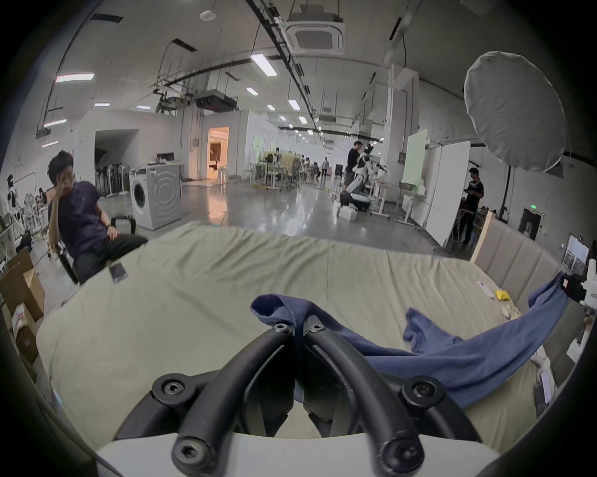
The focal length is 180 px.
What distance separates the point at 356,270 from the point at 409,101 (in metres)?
6.717

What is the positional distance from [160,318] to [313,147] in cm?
750.0

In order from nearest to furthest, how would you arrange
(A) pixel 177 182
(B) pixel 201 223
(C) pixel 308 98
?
(B) pixel 201 223 < (A) pixel 177 182 < (C) pixel 308 98

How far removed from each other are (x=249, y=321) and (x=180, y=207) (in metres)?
2.506

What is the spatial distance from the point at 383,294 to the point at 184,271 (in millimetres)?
721

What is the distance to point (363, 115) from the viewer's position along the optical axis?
5778mm

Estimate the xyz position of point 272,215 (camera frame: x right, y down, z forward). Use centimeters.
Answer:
(-45.8, -41.1, 301.0)

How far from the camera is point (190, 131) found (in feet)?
17.189

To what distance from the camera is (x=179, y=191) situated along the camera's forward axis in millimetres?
2104

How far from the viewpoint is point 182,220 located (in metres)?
2.316

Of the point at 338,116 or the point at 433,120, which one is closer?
the point at 433,120

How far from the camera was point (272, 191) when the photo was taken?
4.988 m

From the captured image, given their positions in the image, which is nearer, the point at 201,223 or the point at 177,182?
the point at 201,223

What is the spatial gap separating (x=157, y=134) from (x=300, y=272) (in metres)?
7.663

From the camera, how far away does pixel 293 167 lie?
5.861 m

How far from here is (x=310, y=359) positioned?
79 millimetres

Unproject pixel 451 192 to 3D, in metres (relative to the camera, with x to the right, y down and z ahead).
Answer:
(2.438, -0.749, 2.072)

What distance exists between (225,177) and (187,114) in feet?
10.871

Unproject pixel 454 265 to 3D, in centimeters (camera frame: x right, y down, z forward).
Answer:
(94.6, 15.8, 80.1)

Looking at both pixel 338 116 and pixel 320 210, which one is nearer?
pixel 320 210

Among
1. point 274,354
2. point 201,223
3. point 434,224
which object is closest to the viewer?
point 274,354

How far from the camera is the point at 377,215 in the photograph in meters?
3.719

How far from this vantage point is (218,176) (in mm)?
5719
